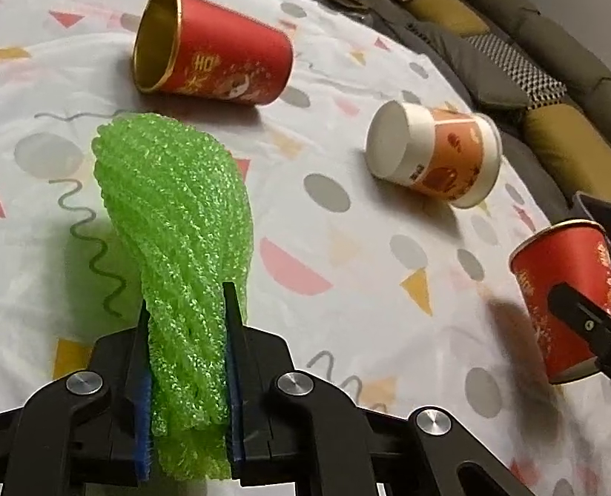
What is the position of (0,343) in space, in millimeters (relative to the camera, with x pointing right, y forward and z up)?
(-93, 117, -34)

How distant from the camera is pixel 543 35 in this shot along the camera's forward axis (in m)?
1.980

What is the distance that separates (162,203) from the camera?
11.5 centimetres

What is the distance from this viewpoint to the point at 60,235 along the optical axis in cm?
15.2

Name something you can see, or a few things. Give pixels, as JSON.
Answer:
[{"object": "green foam net sleeve", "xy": [178, 235]}]

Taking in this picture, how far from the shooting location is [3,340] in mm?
119

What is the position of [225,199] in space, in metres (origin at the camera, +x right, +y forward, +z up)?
(-0.023, 0.126, 0.014)

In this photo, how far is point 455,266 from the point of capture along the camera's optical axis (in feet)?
0.931

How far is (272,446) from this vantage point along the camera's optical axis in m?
0.071

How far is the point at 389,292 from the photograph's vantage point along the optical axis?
232mm

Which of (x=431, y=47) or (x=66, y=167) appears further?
(x=431, y=47)

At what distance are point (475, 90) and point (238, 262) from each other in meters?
1.843

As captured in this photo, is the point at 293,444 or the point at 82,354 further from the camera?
the point at 82,354

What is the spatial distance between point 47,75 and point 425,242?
24.5 centimetres

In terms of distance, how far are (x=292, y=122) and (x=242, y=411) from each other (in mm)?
242

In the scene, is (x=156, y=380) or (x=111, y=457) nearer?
(x=111, y=457)

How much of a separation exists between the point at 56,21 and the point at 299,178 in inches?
7.54

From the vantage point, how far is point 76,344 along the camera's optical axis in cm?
13.3
